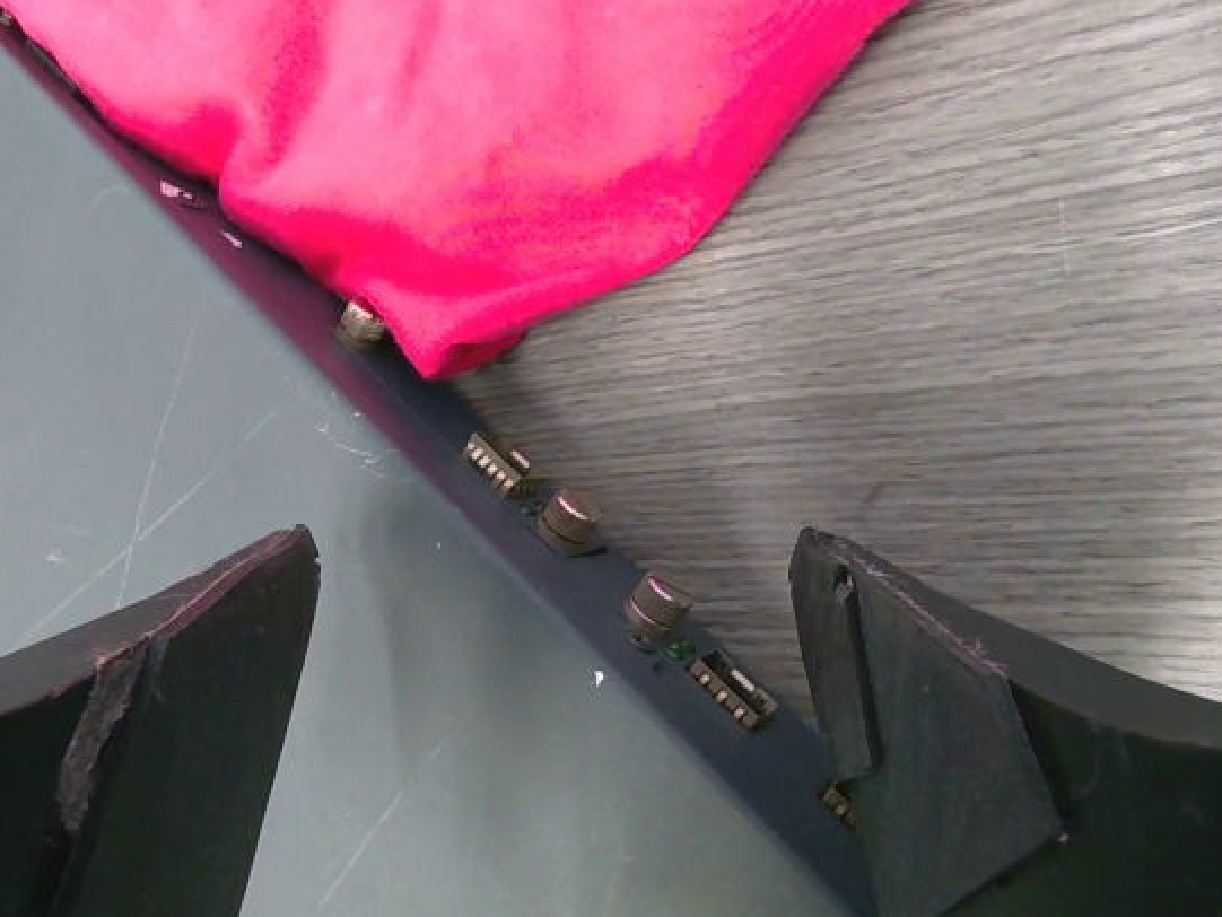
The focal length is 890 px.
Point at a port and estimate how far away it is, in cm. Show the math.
Position in the image: (714, 669)
Endpoints: (702, 658), (764, 720)
Apparent size = √((764 - 702)² + (720 - 658)²) = 88 px
Real size ≈ 1.5 cm
Depth = focal length × real size / apparent size = 890 × 1.5 / 88 = 15.2 cm
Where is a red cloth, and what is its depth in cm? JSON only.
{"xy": [484, 111], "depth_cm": 18.3}
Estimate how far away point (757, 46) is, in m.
0.158
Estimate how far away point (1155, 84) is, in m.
0.138
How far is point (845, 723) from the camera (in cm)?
12.3
